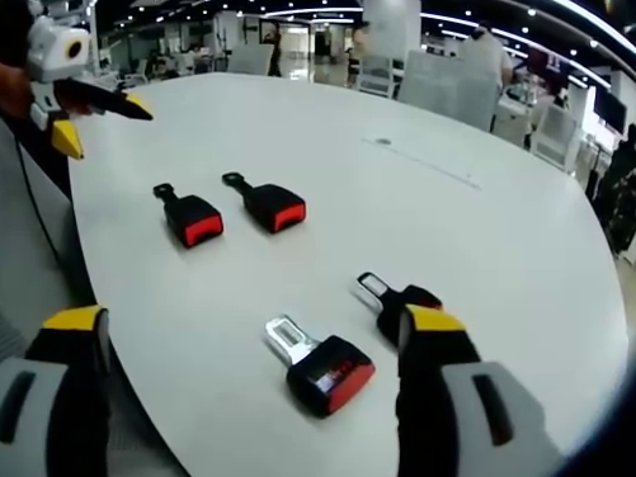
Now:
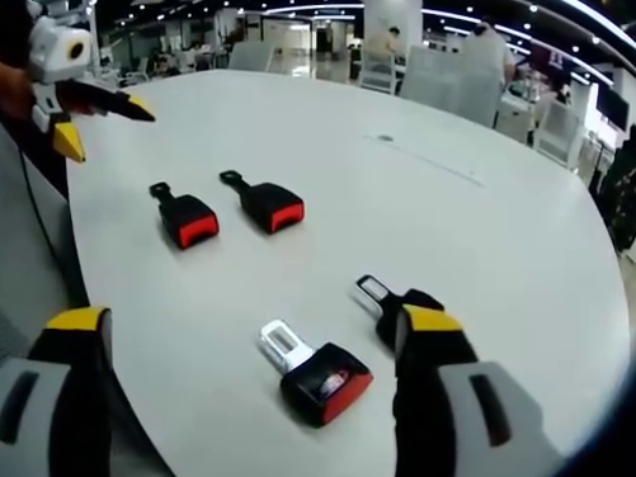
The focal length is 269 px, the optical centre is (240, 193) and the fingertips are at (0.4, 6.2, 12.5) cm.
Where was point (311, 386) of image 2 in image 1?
[317, 377]
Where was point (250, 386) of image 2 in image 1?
[256, 379]
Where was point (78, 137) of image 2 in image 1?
[76, 135]
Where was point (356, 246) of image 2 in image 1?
[356, 245]
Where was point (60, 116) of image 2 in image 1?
[58, 114]
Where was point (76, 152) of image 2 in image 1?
[75, 150]
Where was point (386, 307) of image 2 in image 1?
[386, 302]
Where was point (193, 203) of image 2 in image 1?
[198, 203]
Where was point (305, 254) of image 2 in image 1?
[307, 253]
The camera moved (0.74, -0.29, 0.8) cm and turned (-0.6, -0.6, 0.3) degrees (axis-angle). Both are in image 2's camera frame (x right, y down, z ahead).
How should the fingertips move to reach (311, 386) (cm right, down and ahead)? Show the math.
Match in image 1: (317, 377)
Lens distortion: too large to triangulate
Depth ≈ 12.8 cm
Right of the camera ≈ 4.3 cm
Down from the camera ≈ 11.7 cm
Offset = (right, down, depth) − fingertips = (4.3, 11.7, 12.8) − (0.4, 6.2, 12.5) = (3.9, 5.5, 0.3) cm
Is that point where the fingertips would close? no
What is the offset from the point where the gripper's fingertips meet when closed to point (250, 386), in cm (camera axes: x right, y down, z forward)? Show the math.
Match in image 1: (256, 379)
Lens distortion: too large to triangulate
Depth ≈ 15.3 cm
Right of the camera ≈ 0.7 cm
Down from the camera ≈ 13.5 cm
Offset = (right, down, depth) − fingertips = (0.7, 13.5, 15.3) − (0.4, 6.2, 12.5) = (0.3, 7.3, 2.8) cm
Is that point where the fingertips would close? no
